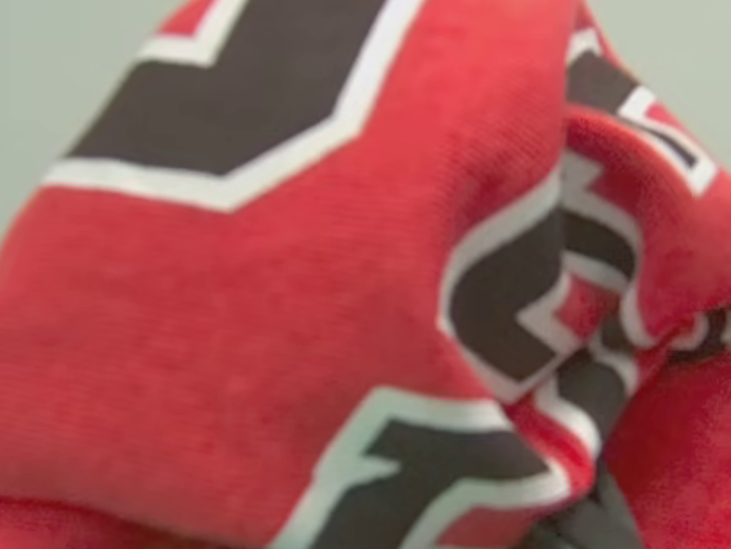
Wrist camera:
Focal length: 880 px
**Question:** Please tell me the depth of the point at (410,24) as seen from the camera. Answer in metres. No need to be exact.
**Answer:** 0.07m

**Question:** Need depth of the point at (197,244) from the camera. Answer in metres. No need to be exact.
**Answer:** 0.07m

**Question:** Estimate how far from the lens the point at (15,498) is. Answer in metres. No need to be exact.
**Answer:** 0.06m

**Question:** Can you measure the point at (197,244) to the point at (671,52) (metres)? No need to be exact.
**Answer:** 0.97m

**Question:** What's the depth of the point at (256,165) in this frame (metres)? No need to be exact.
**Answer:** 0.07m

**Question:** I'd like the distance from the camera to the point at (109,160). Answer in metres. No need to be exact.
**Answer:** 0.07m

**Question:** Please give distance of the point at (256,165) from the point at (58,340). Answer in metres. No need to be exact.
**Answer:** 0.02m

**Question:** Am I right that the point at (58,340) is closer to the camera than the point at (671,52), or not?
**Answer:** yes

